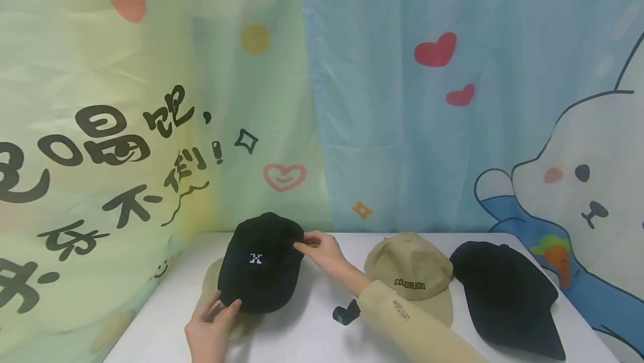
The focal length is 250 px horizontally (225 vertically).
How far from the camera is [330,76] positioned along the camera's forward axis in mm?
525

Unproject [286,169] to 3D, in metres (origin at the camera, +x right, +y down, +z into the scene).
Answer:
(-0.074, -0.039, 0.691)

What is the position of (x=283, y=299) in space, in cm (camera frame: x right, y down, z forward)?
(-6.2, 27.5, 52.2)

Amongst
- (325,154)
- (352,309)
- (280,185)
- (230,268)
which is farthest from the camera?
(280,185)

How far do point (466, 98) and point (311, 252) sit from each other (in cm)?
48.5

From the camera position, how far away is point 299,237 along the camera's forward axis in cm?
56.7

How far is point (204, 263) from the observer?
73.3 centimetres

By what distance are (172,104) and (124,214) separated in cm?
28.2

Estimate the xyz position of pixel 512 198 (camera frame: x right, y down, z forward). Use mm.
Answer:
(504, 45, 628)

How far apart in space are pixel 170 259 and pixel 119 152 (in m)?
0.395

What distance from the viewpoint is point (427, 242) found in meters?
0.599

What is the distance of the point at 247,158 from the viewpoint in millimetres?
704

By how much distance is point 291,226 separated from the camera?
1.863 feet

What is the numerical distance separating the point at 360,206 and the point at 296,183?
0.659 ft

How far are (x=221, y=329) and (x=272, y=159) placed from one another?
445mm

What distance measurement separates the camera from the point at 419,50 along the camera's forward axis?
48.8 centimetres

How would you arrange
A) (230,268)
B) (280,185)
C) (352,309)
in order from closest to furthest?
(352,309) → (230,268) → (280,185)

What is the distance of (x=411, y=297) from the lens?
1.837ft

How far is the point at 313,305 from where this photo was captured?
58.4 centimetres

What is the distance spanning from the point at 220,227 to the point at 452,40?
2.635 feet

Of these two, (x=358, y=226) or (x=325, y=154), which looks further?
(x=358, y=226)

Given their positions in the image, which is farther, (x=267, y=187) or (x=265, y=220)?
(x=267, y=187)
